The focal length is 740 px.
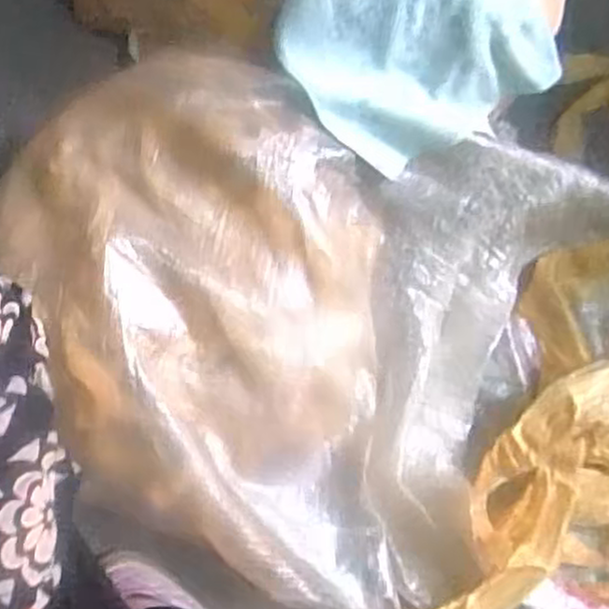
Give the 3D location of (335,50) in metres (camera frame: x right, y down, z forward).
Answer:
(0.025, -0.229, 0.679)

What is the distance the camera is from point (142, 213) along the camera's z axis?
2.044 feet

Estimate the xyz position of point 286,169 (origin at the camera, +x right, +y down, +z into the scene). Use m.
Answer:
(-0.017, -0.115, 0.639)

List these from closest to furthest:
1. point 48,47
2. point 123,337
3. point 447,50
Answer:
1. point 123,337
2. point 447,50
3. point 48,47

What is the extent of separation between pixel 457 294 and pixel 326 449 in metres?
0.202

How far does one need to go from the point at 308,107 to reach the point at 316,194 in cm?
8.3

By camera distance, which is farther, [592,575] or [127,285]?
[592,575]

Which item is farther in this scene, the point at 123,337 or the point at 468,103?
the point at 468,103

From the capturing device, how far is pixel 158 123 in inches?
25.31

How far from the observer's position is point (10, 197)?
637mm

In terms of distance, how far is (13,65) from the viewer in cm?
79.9

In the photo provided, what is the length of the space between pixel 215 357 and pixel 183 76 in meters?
0.255

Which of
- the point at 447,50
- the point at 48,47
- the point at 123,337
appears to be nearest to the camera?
the point at 123,337

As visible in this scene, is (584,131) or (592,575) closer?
(592,575)

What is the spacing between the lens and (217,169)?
2.094ft

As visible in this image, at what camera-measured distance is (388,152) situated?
0.704 meters

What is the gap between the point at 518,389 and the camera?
2.504 ft

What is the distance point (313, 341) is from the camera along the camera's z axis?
674 mm

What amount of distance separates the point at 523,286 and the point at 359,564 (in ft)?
1.062

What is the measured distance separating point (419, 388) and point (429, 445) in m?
0.052

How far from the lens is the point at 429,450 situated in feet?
2.325

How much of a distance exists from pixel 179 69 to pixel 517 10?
30.6cm

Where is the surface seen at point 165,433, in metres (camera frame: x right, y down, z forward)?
(-0.116, 0.106, 0.603)
